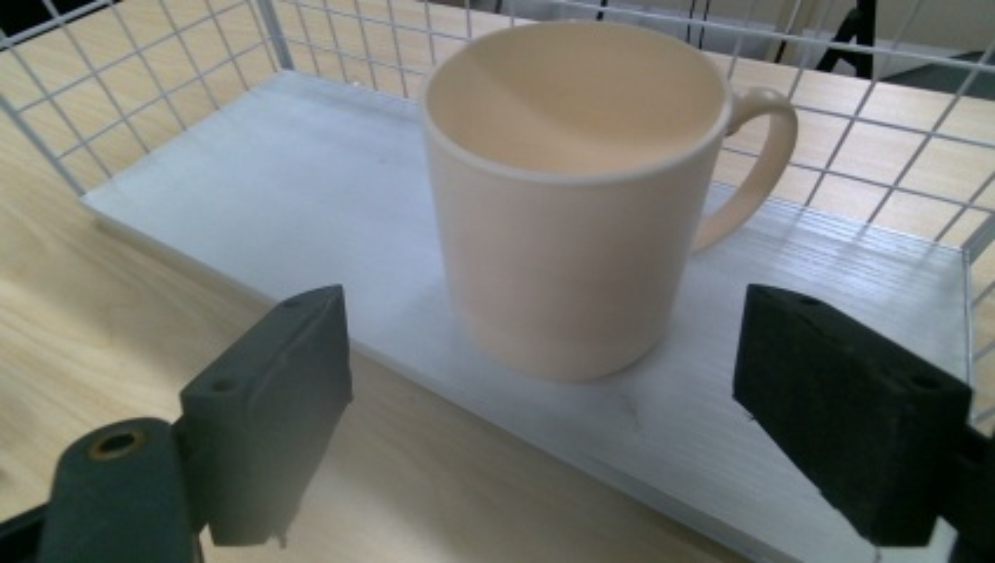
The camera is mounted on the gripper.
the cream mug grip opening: 92 millimetres.
